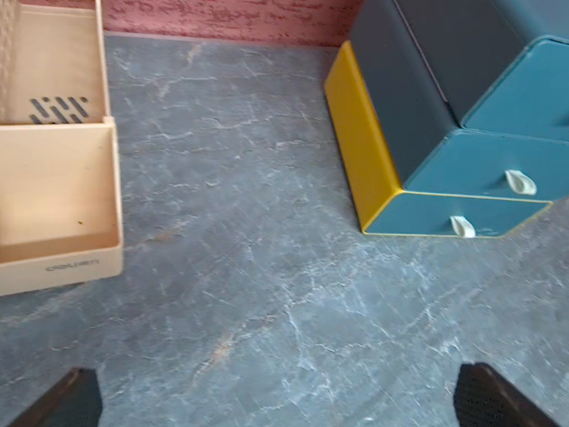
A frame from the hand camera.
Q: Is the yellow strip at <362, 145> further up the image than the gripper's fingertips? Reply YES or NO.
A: YES.
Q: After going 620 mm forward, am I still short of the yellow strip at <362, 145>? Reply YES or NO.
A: NO
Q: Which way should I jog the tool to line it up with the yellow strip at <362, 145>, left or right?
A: Should be right.
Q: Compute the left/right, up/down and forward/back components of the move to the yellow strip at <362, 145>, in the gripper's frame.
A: Shift 86 mm to the right, 65 mm down and 291 mm forward.
